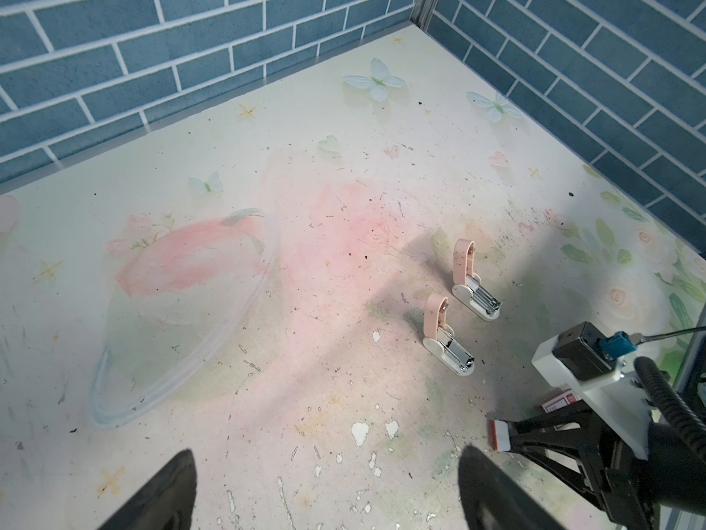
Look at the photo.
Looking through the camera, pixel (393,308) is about 37.4cm away.
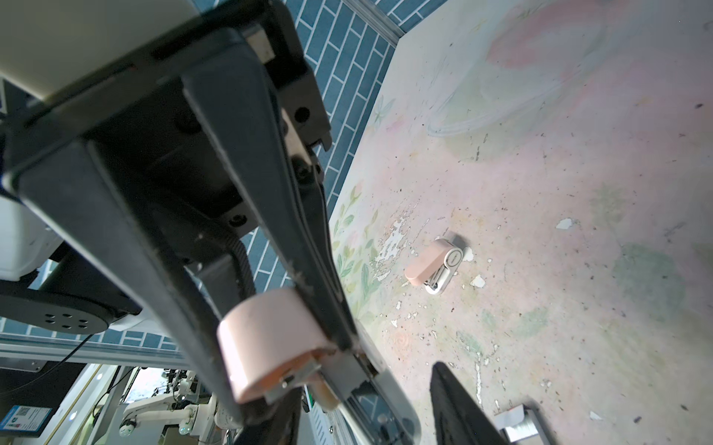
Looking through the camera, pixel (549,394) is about 19.7cm away.
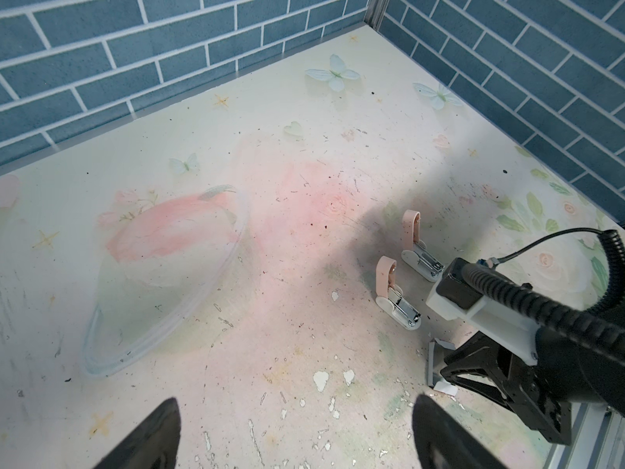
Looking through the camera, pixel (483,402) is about 33.7cm away.
